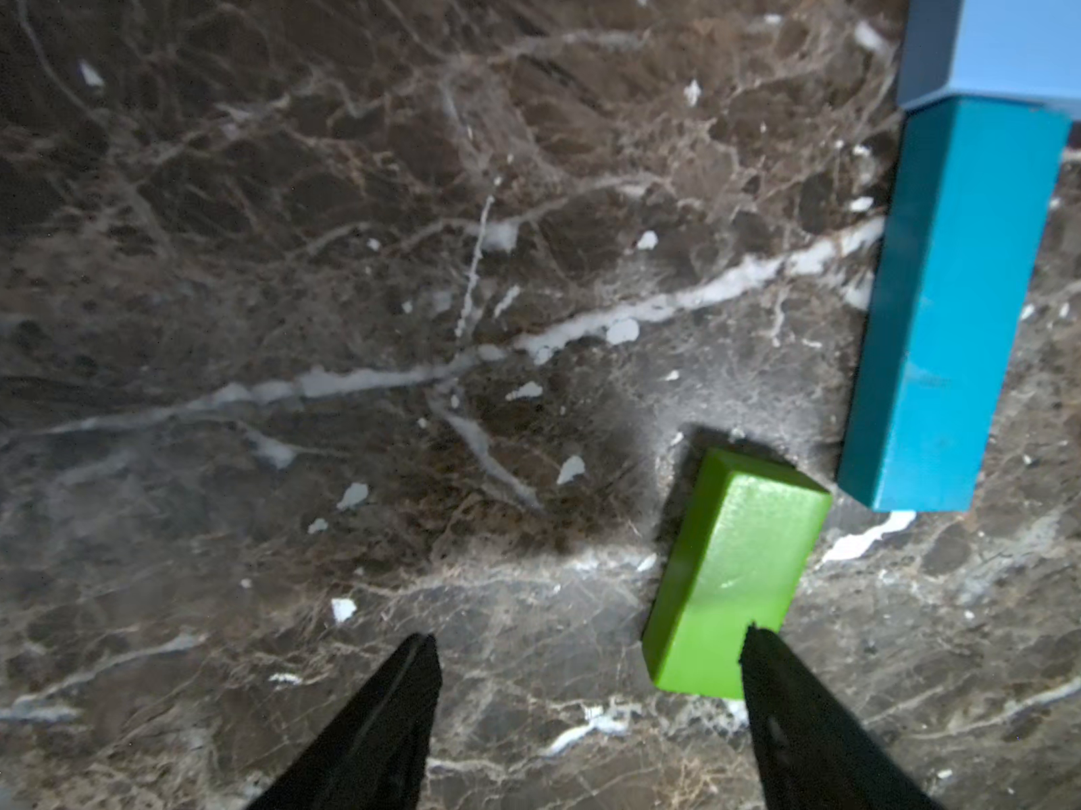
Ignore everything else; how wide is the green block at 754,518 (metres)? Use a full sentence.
The estimated width of the green block at 754,518 is 0.032 m.

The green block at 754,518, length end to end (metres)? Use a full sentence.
The estimate for the length of the green block at 754,518 is 0.062 m.

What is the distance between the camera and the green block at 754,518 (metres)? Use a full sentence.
The depth at the green block at 754,518 is 0.112 m.

